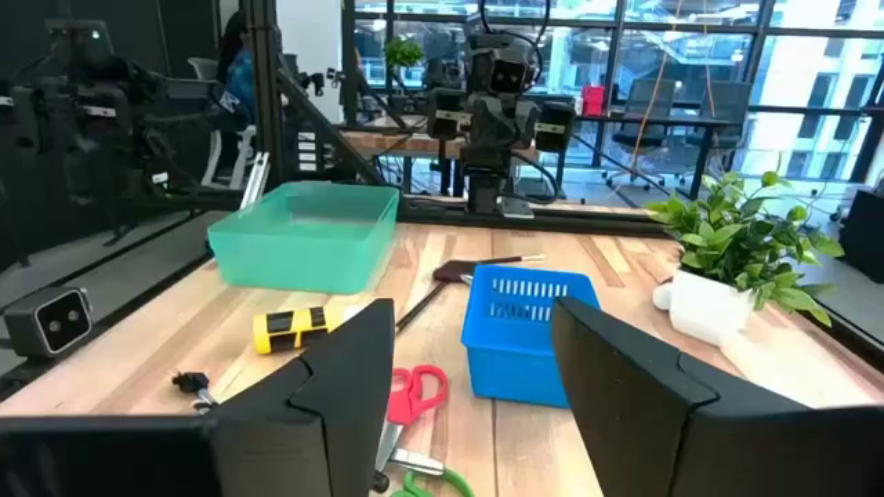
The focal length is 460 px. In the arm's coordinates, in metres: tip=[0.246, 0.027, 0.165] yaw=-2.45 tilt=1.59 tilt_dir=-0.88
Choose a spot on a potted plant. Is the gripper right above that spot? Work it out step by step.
Potted plant: at (747, 246)
Where the gripper would land: below the image
Gap right in the image ~ 0.271 m
Gap up in the image ~ 0.293 m
Image right, in the arm's axes = (cos(yaw), sin(yaw)) = (cos(-2.45), sin(-2.45)) = (-0.770, -0.638)
Image up, in the arm's axes = (-sin(yaw), cos(yaw)) = (0.638, -0.770)
Move = gap right * image right + gap up * image up = 0.271 * (-0.770, -0.638) + 0.293 * (0.638, -0.770) = (-0.022, -0.399) m
New position = tip + move = (0.246, 0.027) + (-0.022, -0.399) = (0.224, -0.372) m
Distance to move = sqrt((-0.022)**2 + (-0.399)**2) = 0.400 m
Lined up (within 0.02 m)? 0.400 >= 0.02, so no
